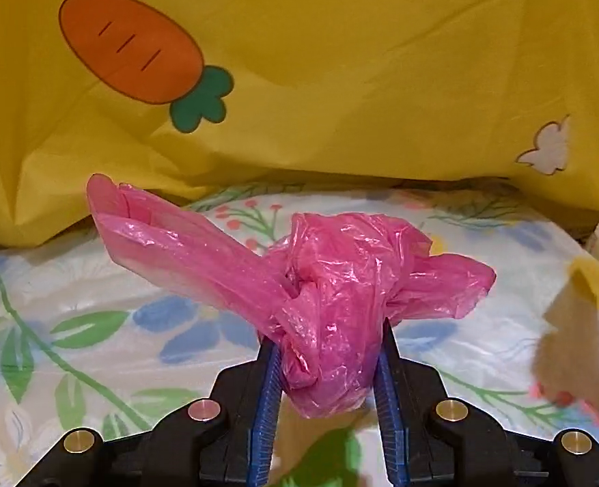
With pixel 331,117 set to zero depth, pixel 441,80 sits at -4.6 cm.
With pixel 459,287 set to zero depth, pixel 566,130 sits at 16.5 cm.
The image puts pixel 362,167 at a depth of 34.9 cm.
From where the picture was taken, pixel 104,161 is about 32.0 cm away.
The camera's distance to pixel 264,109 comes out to 32.6 cm.
